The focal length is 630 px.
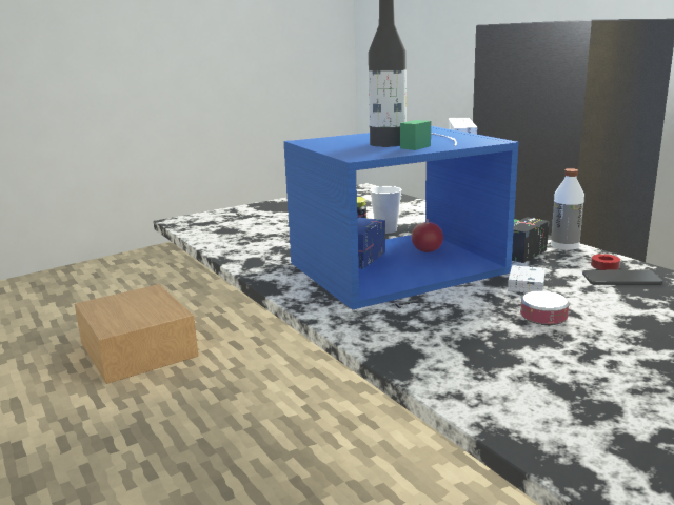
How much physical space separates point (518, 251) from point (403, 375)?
1.937ft

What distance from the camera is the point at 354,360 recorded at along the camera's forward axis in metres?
1.044

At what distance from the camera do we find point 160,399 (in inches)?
105.86

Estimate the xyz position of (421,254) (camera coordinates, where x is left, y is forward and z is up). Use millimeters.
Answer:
(-200, 1480, -4)

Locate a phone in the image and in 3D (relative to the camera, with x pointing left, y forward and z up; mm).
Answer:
(622,278), at (-603, 1312, -54)

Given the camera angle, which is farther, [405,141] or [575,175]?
[575,175]

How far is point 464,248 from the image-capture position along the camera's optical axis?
4.921 ft

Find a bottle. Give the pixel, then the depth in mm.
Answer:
(568, 213), 1492 mm

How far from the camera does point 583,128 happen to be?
2174mm

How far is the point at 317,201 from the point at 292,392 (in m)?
1.583

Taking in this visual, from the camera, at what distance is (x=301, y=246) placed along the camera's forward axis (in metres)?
1.415

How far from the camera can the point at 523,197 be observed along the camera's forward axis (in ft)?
8.036

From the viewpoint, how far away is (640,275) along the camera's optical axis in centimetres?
132.5

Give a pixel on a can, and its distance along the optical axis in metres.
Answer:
(544, 307), 1.121 metres

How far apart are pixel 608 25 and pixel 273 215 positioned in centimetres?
130.3

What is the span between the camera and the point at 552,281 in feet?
4.366

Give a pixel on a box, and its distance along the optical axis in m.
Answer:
(529, 239), 1.438 m

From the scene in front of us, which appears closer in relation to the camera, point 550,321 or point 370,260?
point 550,321

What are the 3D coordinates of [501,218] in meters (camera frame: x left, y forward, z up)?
(-0.359, 1.359, 0.074)

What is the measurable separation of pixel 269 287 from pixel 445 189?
504mm

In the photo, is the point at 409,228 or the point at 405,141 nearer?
the point at 405,141
